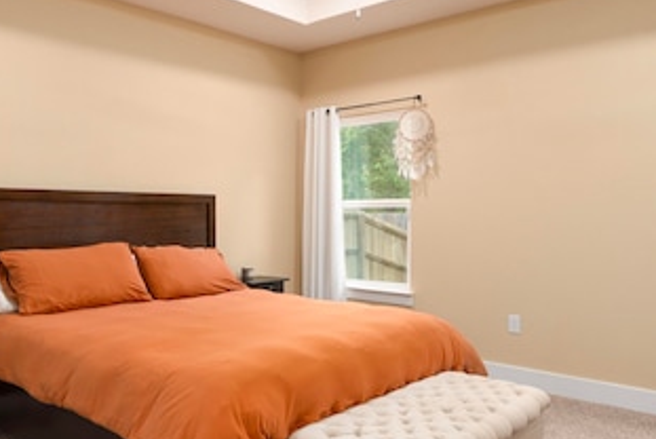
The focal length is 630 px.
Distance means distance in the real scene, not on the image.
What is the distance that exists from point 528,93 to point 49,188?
10.8 feet

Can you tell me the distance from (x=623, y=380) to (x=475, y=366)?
139 centimetres

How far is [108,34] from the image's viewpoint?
4.18 m

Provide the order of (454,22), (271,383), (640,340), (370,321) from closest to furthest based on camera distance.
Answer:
(271,383), (370,321), (640,340), (454,22)

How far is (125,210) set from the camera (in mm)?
4180

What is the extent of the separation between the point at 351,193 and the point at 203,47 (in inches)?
69.1

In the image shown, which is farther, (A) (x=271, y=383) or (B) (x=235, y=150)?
(B) (x=235, y=150)

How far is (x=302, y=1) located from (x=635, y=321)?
10.5 feet

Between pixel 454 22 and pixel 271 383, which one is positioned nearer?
pixel 271 383

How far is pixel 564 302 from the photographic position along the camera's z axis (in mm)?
4409

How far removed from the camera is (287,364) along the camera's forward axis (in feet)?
7.64

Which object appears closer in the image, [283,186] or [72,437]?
[72,437]

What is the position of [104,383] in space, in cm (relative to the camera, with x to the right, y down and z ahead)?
(-85, 62, 229)

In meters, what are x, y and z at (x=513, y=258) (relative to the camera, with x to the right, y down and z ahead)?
(1.27, 0.28, 4.62)

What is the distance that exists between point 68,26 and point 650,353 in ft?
13.7

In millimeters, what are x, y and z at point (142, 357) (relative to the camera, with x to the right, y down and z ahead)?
(-706, 522, 2301)

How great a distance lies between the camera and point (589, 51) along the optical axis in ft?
14.2

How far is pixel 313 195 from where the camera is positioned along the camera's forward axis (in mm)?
5538

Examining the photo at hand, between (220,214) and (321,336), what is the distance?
2.62 meters

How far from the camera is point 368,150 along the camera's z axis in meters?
5.47

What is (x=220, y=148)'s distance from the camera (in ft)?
16.6

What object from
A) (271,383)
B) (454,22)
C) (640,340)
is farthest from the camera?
(454,22)

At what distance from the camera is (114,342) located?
252cm
